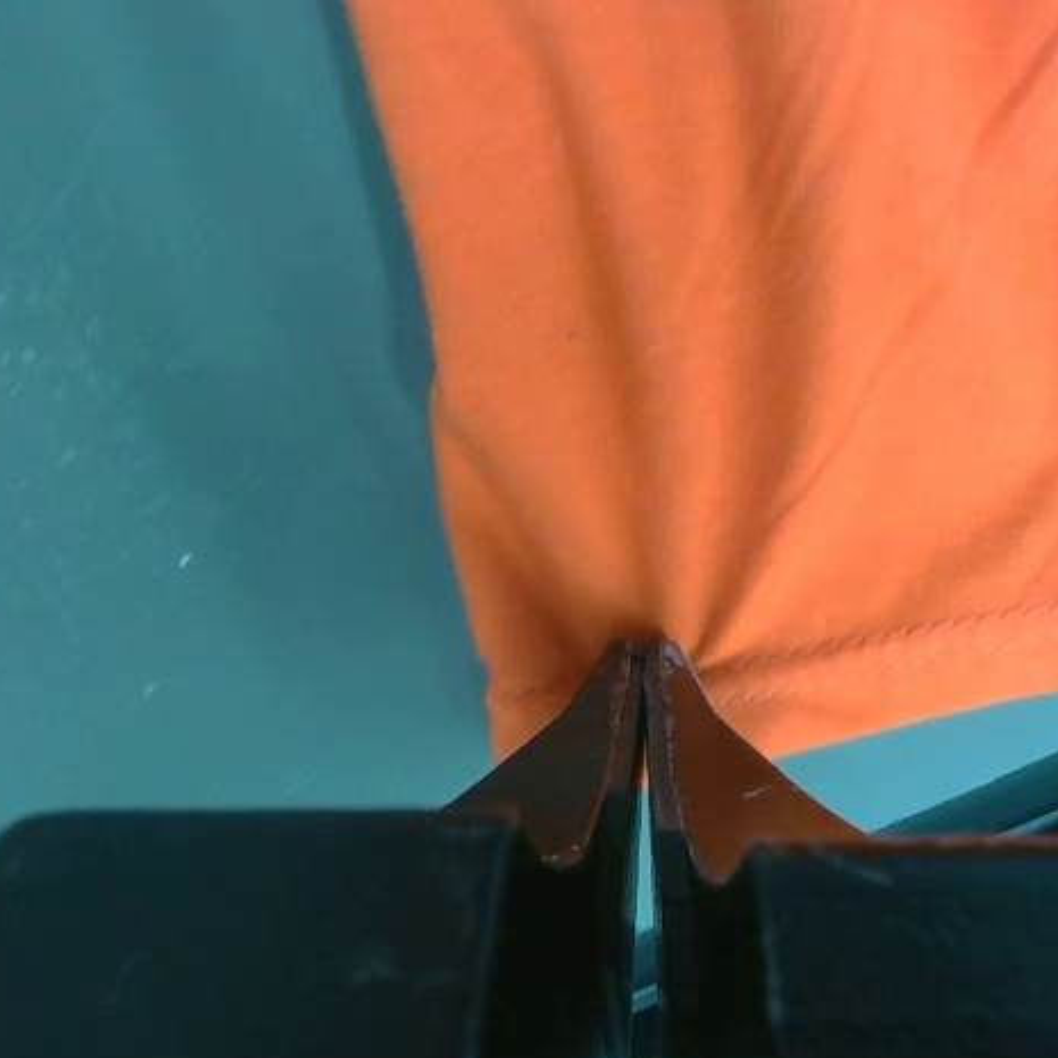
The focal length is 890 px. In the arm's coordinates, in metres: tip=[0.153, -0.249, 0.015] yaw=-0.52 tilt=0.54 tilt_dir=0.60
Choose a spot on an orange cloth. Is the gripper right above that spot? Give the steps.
Orange cloth: at (890, 342)
Going straight down, the gripper lands at: (633, 642)
Gap right in the picture ≈ 0.039 m
Gap up in the picture ≈ 0.051 m
Picture right, in the arm's axes = (cos(yaw), sin(yaw)) = (cos(-0.52), sin(-0.52)) = (0.868, -0.497)
Picture up, in the arm's axes = (-sin(yaw), cos(yaw)) = (0.497, 0.868)
Move = gap right × picture right + gap up × picture up = 0.039 × (0.868, -0.497) + 0.051 × (0.497, 0.868) = (0.059, 0.025) m
Target = tip + move = (0.153, -0.249) + (0.059, 0.025) = (0.212, -0.224) m
Length of the move = √(0.059² + 0.025²) = 0.064 m
Lined up (within 0.02 m)? 0.064 ≥ 0.02, so no
